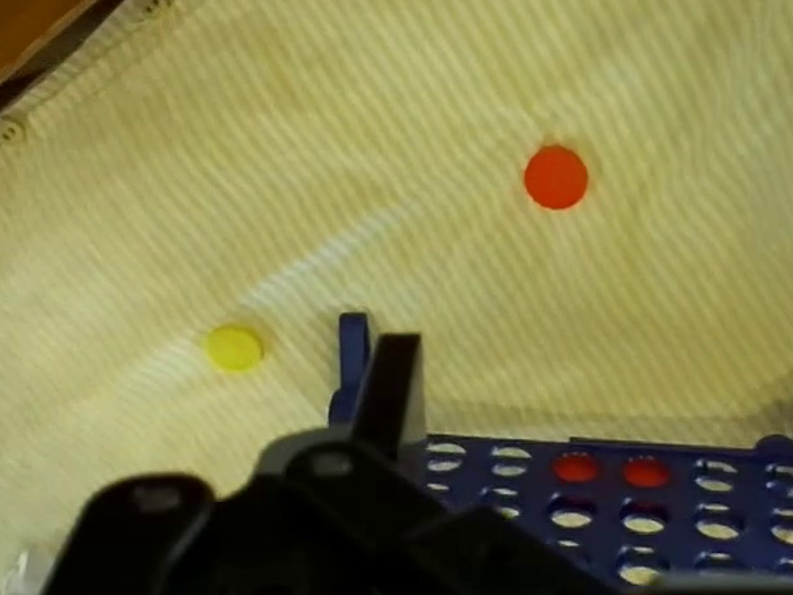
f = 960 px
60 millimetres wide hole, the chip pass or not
Yes
